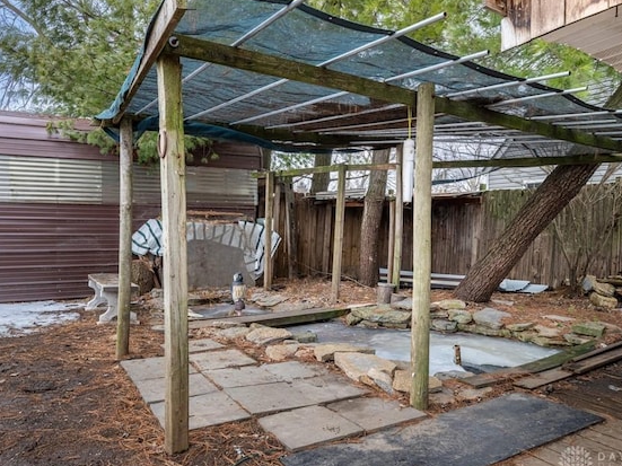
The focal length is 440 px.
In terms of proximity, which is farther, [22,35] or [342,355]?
[22,35]

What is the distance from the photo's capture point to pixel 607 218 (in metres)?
6.78

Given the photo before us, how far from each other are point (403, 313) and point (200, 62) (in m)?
4.17

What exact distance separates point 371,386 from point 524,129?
2513 millimetres

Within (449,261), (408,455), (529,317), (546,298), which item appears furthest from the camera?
(449,261)

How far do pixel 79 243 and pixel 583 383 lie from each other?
6887 millimetres

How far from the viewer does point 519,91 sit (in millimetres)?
2979

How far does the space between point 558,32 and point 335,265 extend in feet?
16.3

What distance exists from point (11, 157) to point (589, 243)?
8943 mm

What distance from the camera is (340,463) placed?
220 cm

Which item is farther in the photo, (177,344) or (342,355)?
(342,355)

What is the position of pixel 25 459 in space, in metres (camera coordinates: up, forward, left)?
(-1.14, 2.26, 1.44)

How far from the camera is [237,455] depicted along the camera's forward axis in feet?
7.46

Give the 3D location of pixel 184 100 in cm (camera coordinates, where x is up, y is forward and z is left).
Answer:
(109, 370, 104)

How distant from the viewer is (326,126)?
4640 mm

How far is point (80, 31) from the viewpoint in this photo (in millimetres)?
6018

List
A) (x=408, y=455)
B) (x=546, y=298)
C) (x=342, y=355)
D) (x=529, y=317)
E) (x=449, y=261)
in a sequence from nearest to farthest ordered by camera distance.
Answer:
(x=408, y=455) < (x=342, y=355) < (x=529, y=317) < (x=546, y=298) < (x=449, y=261)

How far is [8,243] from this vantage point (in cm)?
661

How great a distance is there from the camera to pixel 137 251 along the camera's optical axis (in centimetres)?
710

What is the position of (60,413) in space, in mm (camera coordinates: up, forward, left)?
(-1129, 2806, 1564)

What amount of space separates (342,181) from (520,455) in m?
4.43

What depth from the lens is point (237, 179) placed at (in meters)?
8.23

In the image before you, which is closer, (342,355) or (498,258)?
(342,355)
